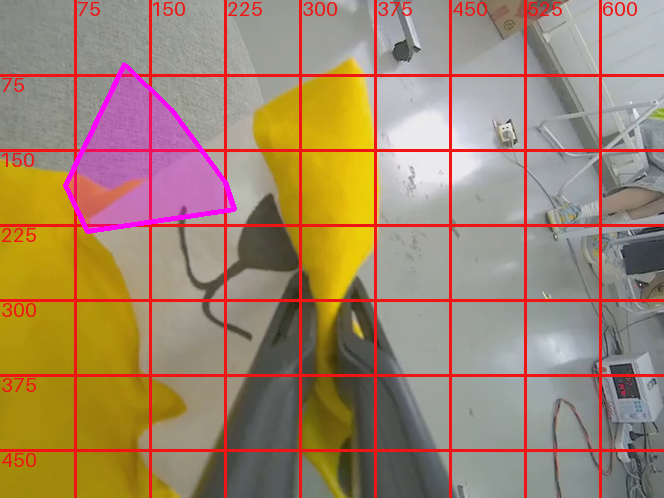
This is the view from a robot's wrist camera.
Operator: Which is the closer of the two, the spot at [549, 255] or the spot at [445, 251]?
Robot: the spot at [445, 251]
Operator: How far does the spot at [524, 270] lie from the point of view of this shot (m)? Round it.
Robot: approximately 1.5 metres
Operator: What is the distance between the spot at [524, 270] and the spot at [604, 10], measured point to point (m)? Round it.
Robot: approximately 1.8 metres
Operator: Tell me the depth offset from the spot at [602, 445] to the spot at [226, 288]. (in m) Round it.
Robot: approximately -1.6 metres
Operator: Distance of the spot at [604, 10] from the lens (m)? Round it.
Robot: approximately 2.4 metres
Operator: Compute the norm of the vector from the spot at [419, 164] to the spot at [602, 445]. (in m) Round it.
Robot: approximately 1.4 metres
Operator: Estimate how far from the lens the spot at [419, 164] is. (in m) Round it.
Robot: approximately 1.2 metres
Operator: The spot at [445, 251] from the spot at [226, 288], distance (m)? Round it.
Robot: approximately 1.1 metres
